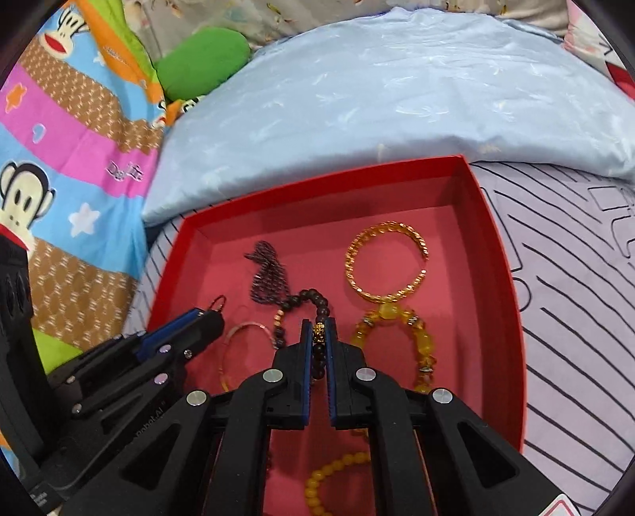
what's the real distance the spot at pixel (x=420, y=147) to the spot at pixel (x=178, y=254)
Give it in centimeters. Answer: 22.4 centimeters
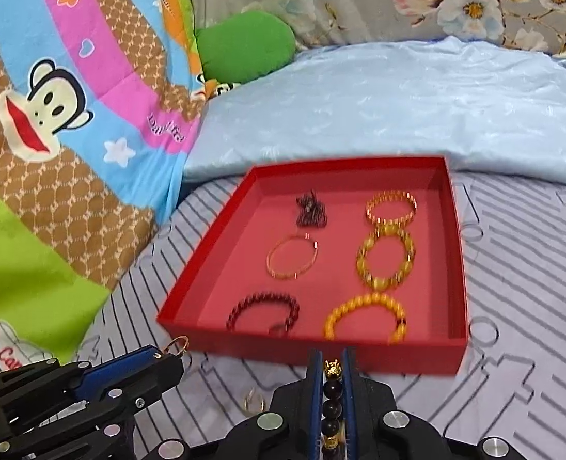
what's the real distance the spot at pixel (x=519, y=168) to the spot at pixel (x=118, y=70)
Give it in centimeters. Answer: 73.5 centimeters
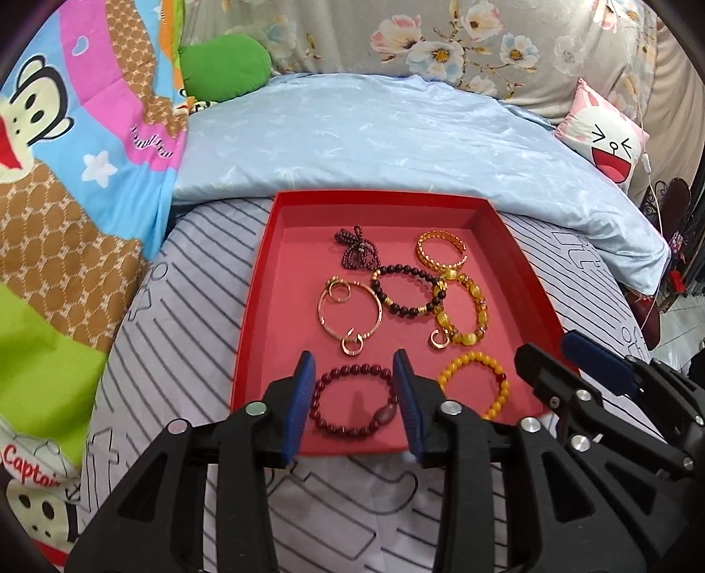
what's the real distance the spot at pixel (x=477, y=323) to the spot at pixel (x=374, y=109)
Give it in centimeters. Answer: 52.0 centimeters
